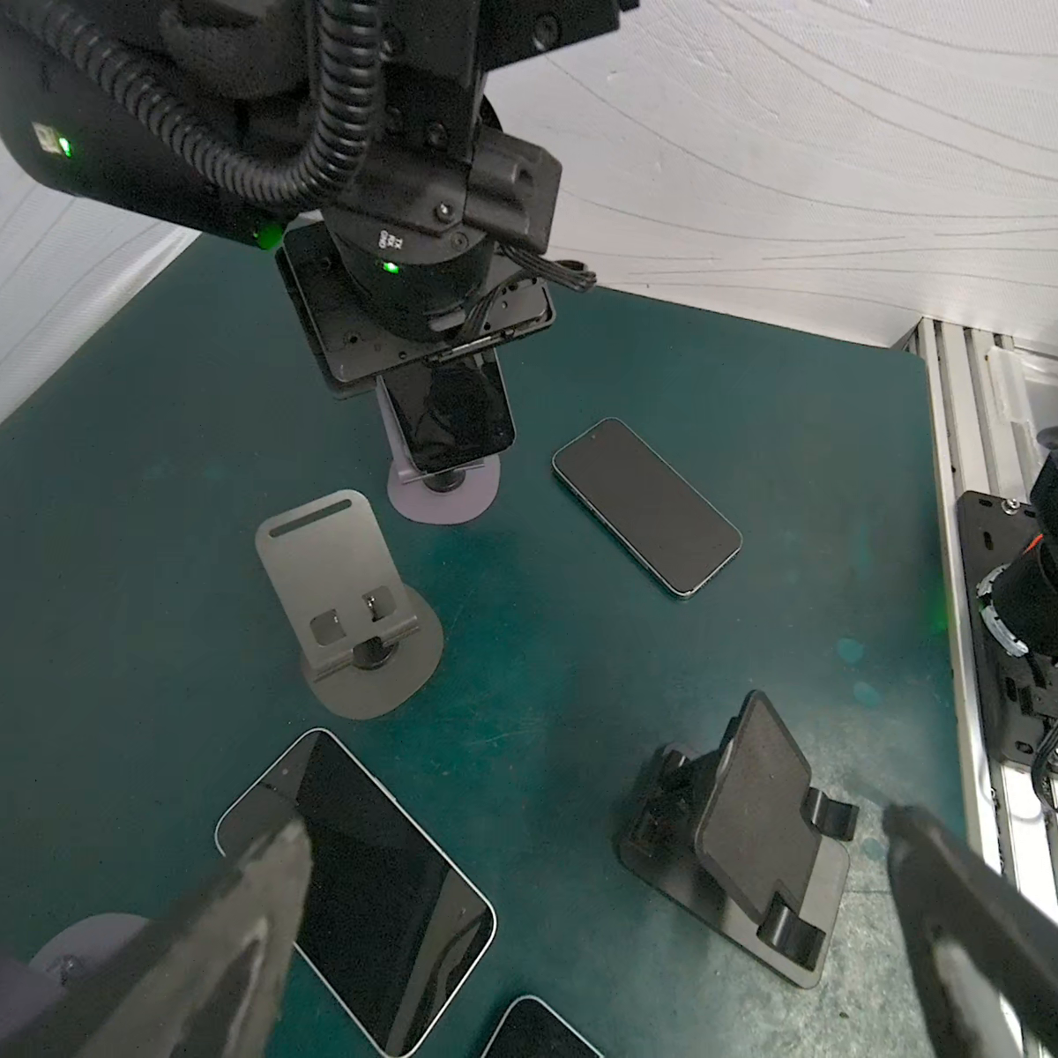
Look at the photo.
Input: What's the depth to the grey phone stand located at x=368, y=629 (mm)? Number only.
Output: 322
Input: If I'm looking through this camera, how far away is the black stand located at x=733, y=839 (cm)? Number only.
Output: 23.5
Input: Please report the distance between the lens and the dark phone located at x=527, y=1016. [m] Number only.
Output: 0.284
